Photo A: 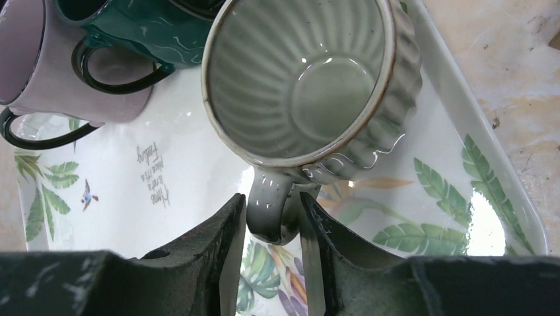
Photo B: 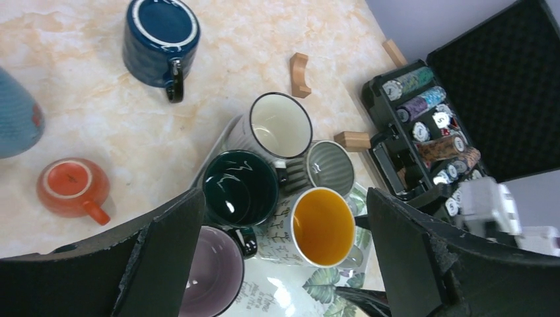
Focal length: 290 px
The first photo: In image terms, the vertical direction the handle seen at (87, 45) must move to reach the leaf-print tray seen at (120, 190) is down.
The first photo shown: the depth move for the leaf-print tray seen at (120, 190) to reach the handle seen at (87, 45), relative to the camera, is closer
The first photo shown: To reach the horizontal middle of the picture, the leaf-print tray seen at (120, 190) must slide right.
